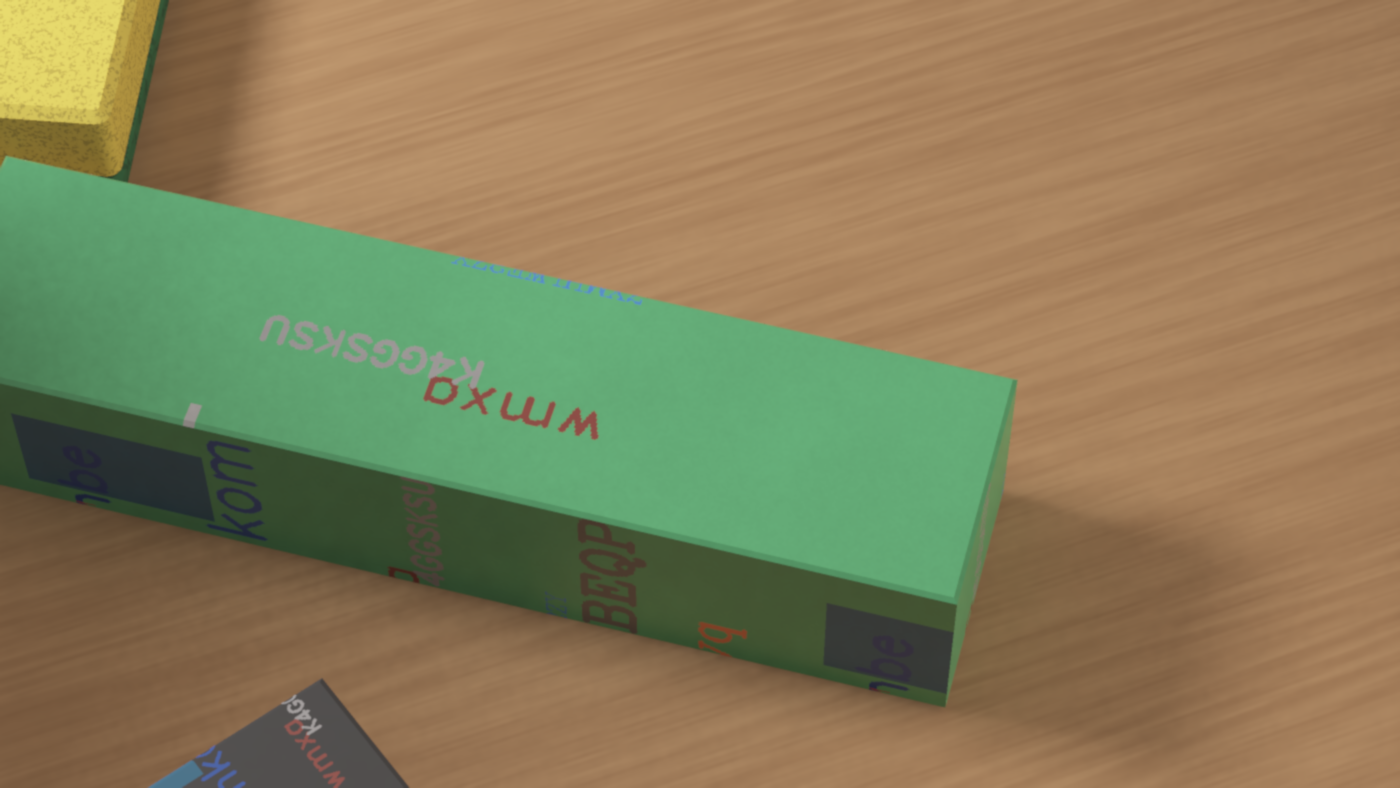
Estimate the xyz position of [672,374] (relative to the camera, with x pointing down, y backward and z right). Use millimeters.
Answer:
(-4, -648, -5)

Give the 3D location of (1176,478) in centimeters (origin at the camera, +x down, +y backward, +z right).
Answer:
(1.6, -68.1, 9.0)

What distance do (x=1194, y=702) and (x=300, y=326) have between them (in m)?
0.176

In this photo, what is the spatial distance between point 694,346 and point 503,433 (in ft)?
0.127

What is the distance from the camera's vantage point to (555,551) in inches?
25.36

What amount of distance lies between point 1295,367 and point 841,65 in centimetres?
11.4

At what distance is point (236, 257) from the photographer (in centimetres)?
66.3

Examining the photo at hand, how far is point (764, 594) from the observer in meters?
0.637

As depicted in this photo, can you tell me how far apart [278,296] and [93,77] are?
0.243 ft

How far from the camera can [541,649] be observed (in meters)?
0.660

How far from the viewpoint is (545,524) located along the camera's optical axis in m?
0.637

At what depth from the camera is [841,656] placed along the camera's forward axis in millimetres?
647

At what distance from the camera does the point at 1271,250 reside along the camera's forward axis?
2.333ft

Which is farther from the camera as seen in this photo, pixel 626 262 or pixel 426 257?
pixel 626 262

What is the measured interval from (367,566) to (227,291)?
57 mm

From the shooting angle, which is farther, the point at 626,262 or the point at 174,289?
the point at 626,262

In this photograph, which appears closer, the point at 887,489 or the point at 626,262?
the point at 887,489

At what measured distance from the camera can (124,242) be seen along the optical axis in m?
0.665

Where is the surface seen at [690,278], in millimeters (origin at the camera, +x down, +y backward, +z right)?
(-23, -707, -2)

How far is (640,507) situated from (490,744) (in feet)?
0.176

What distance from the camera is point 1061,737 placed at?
2.131 feet
